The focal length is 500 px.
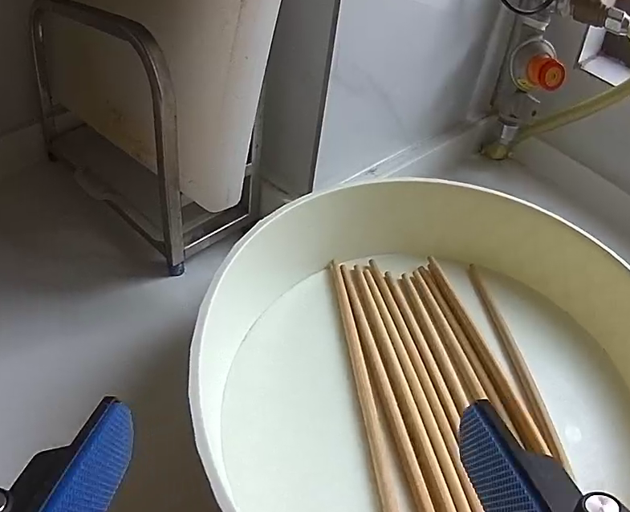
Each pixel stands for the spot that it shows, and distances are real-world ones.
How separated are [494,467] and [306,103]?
265 millimetres

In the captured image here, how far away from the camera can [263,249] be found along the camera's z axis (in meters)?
0.264

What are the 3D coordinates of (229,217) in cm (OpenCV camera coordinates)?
(-6.2, -2.8, 35.8)

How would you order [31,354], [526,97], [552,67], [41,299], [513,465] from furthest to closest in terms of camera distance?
[526,97] > [552,67] > [41,299] > [31,354] > [513,465]

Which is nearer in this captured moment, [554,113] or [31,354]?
[31,354]

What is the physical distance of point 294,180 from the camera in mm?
351

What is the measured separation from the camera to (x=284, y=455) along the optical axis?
0.732 feet

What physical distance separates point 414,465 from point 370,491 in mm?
26

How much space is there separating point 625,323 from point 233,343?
25.8cm

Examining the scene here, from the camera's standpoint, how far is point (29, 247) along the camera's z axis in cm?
33.7

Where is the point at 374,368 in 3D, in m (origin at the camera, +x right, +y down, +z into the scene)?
(0.033, 0.062, 0.267)

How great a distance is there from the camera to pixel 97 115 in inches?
13.12

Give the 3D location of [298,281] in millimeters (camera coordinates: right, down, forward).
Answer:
(-10, 16, 310)

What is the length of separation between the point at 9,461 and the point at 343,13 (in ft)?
1.053

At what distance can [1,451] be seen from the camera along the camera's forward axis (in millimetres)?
217

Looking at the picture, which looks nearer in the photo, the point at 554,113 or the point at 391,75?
the point at 391,75

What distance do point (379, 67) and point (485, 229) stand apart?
0.137m

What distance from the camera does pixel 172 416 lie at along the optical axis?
25.6 centimetres

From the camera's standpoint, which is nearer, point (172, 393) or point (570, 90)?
point (172, 393)

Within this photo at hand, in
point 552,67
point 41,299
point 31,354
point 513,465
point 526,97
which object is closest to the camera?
point 513,465

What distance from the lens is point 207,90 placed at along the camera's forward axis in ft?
0.796

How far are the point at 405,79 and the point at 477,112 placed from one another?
19.4 cm

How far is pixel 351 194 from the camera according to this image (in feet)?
0.987
